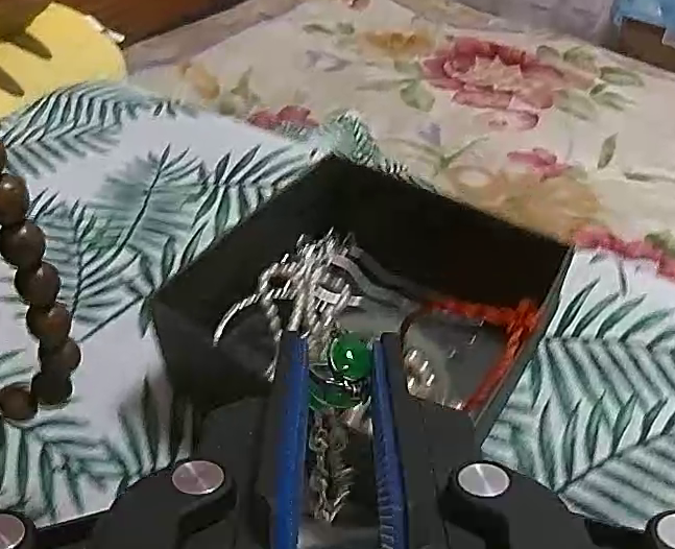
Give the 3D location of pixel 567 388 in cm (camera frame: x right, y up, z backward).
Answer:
(10.3, -5.4, -27.7)

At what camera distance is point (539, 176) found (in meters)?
0.889

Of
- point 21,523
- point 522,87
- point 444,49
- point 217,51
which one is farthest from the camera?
point 444,49

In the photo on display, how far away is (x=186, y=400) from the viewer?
27.0 centimetres

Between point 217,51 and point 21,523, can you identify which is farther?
point 217,51

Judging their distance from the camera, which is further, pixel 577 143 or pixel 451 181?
pixel 577 143

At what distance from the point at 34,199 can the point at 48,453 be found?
18.6 cm

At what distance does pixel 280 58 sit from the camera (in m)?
1.089

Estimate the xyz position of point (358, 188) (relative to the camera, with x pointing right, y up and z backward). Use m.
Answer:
(0.010, 0.042, -0.310)

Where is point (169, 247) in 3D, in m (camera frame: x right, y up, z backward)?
(-0.091, 0.013, -0.341)

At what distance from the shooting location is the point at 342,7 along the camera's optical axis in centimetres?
127.5

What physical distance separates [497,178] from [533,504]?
840mm

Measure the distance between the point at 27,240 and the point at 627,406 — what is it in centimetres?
24.9

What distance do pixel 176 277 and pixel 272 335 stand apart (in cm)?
5.8

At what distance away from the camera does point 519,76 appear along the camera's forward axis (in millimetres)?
1143

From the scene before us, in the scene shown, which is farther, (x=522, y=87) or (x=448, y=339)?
(x=522, y=87)

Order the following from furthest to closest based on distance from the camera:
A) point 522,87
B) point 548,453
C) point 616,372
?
point 522,87
point 616,372
point 548,453

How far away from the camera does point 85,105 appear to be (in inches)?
17.91

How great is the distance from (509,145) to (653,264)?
1.016 ft

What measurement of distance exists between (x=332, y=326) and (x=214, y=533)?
0.192m

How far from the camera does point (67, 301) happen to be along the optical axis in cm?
30.8

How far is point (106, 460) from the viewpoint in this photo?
246mm

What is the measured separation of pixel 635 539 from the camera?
0.073 meters
